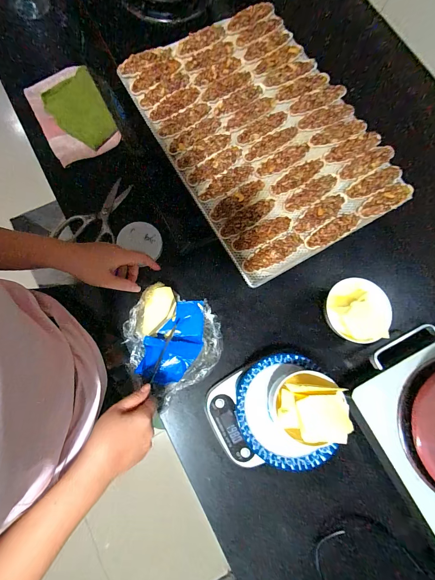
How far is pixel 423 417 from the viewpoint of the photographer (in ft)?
1.68

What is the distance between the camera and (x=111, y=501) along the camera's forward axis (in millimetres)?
1474

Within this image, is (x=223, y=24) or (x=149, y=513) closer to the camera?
(x=223, y=24)

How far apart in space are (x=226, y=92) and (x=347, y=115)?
0.695 ft

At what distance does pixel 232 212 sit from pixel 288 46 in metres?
0.34

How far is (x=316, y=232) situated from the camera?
46.0 centimetres

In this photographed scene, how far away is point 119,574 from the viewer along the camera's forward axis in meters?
1.23

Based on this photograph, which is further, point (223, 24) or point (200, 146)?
point (223, 24)

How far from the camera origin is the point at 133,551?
51.23 inches

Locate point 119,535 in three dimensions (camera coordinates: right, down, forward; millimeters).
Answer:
(-519, 1267, 1364)

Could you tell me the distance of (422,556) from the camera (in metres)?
0.48

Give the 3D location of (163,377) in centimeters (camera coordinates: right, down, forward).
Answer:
(-10.3, 15.7, 48.6)

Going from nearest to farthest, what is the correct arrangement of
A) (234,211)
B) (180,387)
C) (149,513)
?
(234,211) < (180,387) < (149,513)

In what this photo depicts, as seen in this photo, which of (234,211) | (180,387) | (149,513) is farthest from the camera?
(149,513)

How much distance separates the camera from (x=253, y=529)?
0.47 metres

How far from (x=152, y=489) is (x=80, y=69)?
1850 millimetres

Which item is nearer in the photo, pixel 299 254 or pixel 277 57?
pixel 299 254

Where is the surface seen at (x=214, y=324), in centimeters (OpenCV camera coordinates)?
(-1.5, 6.6, 52.6)

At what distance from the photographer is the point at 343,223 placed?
0.47m

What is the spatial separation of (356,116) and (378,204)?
16.8 cm

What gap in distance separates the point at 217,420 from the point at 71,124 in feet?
2.23

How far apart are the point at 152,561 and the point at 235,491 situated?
4.098 ft

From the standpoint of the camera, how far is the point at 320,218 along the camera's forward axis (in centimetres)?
46.7
